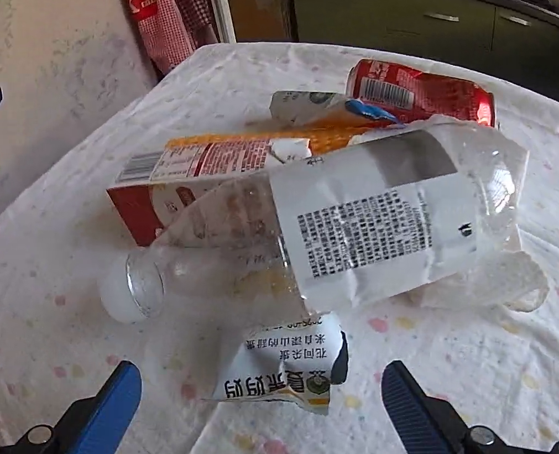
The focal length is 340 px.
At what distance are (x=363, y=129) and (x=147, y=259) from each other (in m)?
0.149

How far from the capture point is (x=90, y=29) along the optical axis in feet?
2.585

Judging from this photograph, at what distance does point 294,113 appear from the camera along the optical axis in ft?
0.843

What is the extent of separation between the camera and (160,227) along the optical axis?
7.67 inches

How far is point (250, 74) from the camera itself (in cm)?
39.9

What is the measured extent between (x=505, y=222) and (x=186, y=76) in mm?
427

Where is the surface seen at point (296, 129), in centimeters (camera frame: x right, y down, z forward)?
(1.3, -7.4, 24.9)

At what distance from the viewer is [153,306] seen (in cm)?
14.1

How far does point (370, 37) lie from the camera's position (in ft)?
4.260

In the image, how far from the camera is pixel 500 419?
0.368 ft

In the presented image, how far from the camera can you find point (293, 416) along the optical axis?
129 mm

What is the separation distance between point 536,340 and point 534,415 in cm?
4.1

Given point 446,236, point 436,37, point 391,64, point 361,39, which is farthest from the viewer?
point 361,39

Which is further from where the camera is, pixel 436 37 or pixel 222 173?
pixel 436 37

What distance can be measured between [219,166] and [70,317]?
132mm

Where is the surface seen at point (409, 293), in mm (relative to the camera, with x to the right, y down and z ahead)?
(68, 33, 165)

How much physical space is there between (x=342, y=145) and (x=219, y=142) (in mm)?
71

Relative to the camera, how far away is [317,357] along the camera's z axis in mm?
123

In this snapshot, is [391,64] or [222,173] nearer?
[222,173]

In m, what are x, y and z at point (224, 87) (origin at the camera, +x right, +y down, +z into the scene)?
(-0.064, -0.172, 0.388)

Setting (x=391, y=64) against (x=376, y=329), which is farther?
(x=391, y=64)

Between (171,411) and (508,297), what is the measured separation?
0.556 feet

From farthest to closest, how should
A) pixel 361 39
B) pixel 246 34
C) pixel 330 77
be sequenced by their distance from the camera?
pixel 361 39 → pixel 246 34 → pixel 330 77
